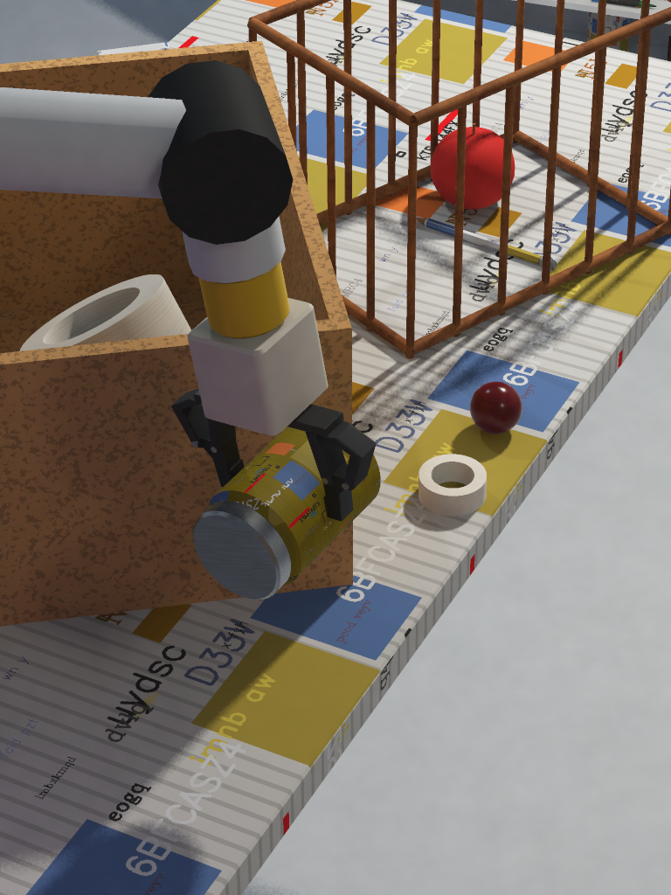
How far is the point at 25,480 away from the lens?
1.627 m

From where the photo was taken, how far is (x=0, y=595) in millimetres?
1683

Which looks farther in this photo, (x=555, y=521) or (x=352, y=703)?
(x=555, y=521)

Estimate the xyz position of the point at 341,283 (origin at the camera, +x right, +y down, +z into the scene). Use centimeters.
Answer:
(0.5, -13.6, 203.6)

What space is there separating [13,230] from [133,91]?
15.5cm

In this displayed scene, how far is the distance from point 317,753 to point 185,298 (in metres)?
0.539

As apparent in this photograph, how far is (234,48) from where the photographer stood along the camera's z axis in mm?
1902

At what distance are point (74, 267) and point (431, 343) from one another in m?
0.298

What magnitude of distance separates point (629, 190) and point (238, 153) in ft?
2.711

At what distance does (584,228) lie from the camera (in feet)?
6.891

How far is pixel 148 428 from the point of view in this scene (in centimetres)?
161.9

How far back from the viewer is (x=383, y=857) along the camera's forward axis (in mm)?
2723

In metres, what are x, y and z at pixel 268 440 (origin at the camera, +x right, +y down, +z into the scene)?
(-0.045, -0.004, 1.642)

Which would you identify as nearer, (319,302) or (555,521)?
(319,302)

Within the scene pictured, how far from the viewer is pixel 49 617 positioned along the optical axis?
1.702 m

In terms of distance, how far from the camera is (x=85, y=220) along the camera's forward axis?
196.7 cm

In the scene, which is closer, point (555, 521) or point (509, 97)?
point (509, 97)
